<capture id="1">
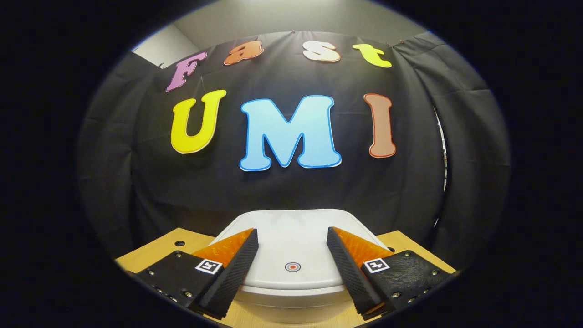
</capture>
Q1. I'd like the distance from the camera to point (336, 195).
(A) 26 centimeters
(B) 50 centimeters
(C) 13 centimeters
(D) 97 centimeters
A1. (B) 50 centimeters

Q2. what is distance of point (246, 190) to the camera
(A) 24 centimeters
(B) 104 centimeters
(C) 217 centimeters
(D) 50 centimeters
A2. (D) 50 centimeters

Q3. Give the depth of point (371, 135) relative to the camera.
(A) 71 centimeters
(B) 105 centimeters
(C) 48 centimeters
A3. (C) 48 centimeters

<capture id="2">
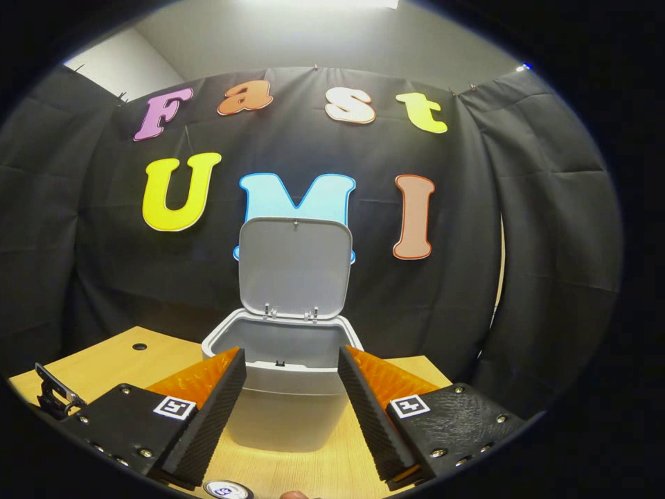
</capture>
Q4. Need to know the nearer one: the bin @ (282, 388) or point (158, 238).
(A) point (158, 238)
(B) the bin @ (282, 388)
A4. (B) the bin @ (282, 388)

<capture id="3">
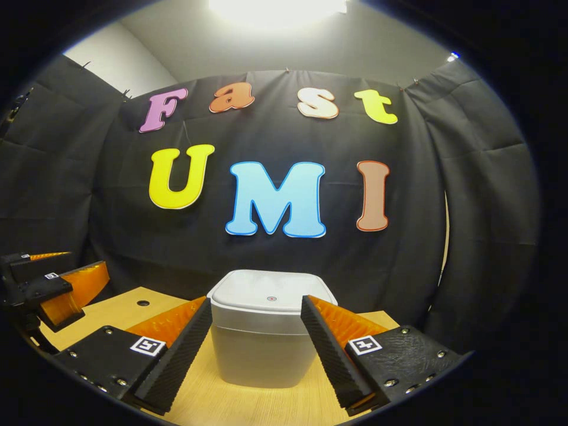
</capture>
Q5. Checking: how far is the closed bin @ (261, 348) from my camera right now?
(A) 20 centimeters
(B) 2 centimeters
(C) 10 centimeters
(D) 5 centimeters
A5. (A) 20 centimeters

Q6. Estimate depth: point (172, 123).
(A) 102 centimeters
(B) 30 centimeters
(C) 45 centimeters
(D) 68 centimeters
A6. (D) 68 centimeters

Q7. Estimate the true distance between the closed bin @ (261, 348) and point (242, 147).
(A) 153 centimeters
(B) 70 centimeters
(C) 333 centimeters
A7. (B) 70 centimeters

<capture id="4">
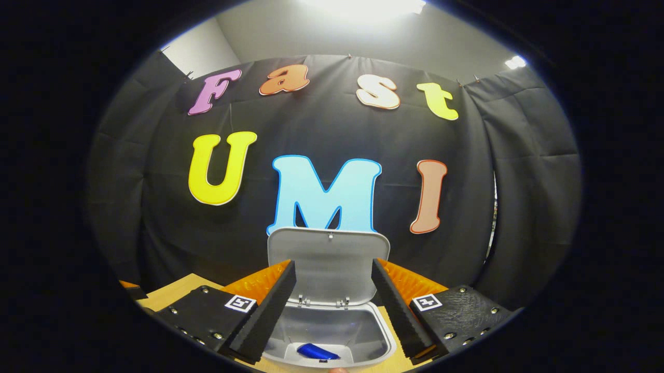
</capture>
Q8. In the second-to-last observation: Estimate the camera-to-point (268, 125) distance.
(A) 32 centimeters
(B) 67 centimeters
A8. (B) 67 centimeters

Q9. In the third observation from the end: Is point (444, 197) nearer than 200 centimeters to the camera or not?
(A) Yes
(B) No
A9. (A) Yes

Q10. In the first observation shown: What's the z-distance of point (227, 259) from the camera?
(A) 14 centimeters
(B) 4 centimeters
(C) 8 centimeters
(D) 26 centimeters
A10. (C) 8 centimeters

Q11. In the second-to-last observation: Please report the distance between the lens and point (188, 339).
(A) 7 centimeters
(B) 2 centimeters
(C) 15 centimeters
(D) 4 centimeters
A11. (A) 7 centimeters

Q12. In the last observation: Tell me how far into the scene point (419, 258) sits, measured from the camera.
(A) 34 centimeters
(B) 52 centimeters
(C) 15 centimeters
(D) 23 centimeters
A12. (B) 52 centimeters

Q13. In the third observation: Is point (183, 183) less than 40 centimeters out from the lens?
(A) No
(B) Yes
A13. (A) No

